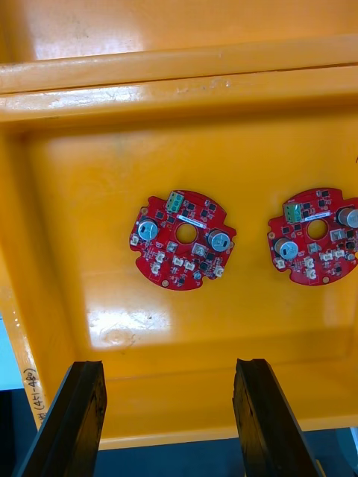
(1) The round red circuit board near (156, 229) stays where it is. Does the yellow bin near (87, 116) need to be moved left or right to reach it?
Solution: Right
(2) Is the round red circuit board near (156, 229) broader than 4.3 cm? Reply YES or NO.
Solution: YES
(3) When the yellow bin near (87, 116) is moved to the round red circuit board near (156, 229), is the motion up or down in the image?
Solution: Down
